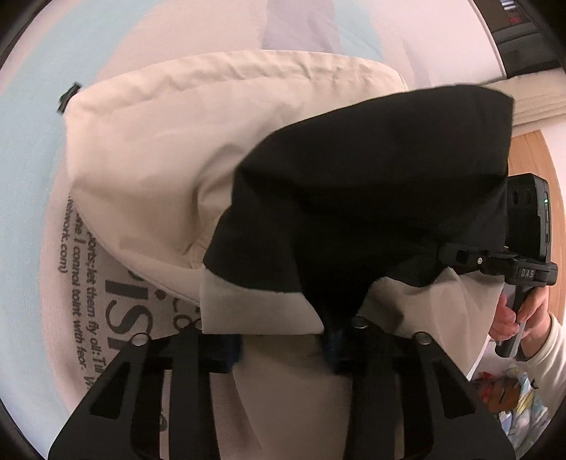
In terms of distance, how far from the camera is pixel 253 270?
71 mm

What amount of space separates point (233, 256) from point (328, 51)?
0.25 metres

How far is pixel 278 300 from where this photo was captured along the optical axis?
0.07 meters

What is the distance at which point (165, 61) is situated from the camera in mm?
92

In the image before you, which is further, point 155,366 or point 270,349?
point 270,349

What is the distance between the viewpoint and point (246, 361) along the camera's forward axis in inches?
3.18

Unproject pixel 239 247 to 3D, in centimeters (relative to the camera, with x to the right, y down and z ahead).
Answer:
(-1.3, 0.5, 7.0)

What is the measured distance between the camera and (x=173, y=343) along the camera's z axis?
6.8 cm

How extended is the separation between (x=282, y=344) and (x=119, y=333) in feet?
0.23

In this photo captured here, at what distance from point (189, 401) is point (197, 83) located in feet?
0.50

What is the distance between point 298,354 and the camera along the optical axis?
78mm

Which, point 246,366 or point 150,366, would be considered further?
point 246,366

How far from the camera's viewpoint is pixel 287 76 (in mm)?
138

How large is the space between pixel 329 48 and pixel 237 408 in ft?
1.09

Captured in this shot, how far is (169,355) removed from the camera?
0.06m

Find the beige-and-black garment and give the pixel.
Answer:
(318, 198)

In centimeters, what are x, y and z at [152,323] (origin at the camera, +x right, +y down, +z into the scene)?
(-5.6, 4.0, 7.7)
